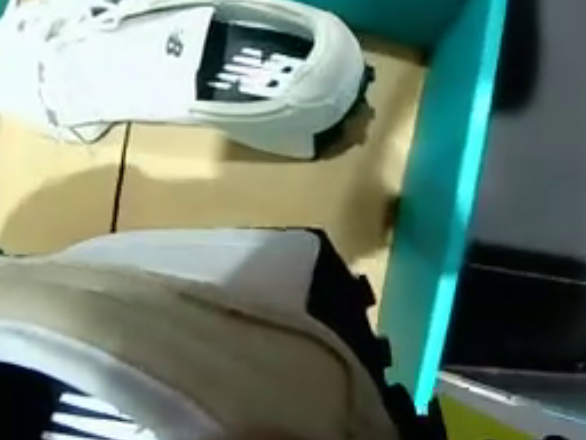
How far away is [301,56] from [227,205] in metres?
0.12

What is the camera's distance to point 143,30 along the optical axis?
257mm

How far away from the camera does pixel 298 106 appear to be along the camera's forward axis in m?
0.24

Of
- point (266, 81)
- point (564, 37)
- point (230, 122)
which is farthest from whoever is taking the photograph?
point (564, 37)

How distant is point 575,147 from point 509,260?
0.11 metres

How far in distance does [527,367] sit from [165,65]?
35.9 centimetres

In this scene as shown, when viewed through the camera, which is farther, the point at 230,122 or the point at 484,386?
the point at 484,386

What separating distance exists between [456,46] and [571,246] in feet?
0.67

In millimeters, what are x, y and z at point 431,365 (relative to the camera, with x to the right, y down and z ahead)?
(65, 71, 221)

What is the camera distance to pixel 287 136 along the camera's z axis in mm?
292

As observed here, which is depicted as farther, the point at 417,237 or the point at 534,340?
the point at 534,340

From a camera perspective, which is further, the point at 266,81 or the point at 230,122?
the point at 266,81

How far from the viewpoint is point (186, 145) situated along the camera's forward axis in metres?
0.35

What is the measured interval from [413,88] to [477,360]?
225mm

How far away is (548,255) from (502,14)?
22.6 centimetres

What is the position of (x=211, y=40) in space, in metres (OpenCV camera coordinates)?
(-0.057, -0.114, 0.298)

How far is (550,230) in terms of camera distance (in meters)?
0.35

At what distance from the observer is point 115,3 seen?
269 mm

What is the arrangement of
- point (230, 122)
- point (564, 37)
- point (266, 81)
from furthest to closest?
point (564, 37) → point (266, 81) → point (230, 122)

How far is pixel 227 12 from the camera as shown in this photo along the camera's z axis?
27.4 centimetres

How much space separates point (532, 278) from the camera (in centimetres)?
35.5

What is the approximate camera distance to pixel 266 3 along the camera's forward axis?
25.1cm

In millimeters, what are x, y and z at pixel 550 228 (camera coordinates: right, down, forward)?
(205, 7, 350)
